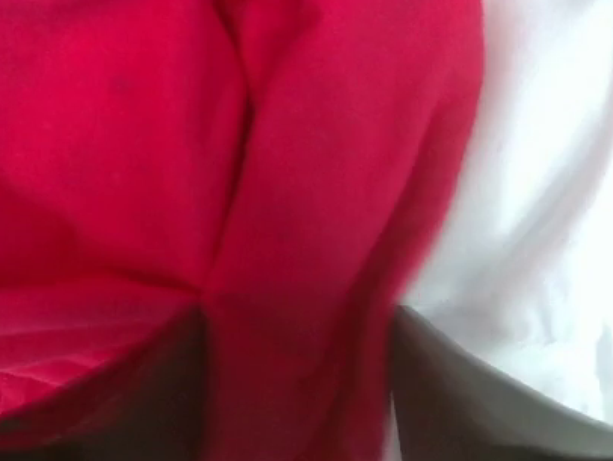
Operator: Give me the depth of the spot at pixel (304, 59). I need it in millimeters. Roughly is fine. Spell it out.
Robot: one hundred twenty-four millimetres
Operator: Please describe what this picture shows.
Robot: The picture shows a close-up of rumpled red fabric beside white fabric, with blurred dark shapes, likely the gripper's fingers, at the bottom edge.
Operator: Work out how far the point at (539, 171) is from the camera's viewpoint. I need it in millimeters. Roughly is fine. Spell it out.
Robot: one hundred thirty-four millimetres
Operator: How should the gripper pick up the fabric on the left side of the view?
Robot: It should gently pinch a raised fold of the fabric and lift slowly to avoid dragging the neighbouring material.
Operator: In this picture, how far from the camera is the spot at pixel (203, 358) (millimeters)? Roughly is fine. Spell it out.
Robot: one hundred thirty-three millimetres
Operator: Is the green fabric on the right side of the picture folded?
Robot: The fabric on the right side is white rather than green, and it has some soft creases.
Operator: How far into the scene is the crimson t-shirt at (27, 109), counting from the camera (millimeters)? Roughly is fine. Spell it out.
Robot: one hundred twenty-one millimetres
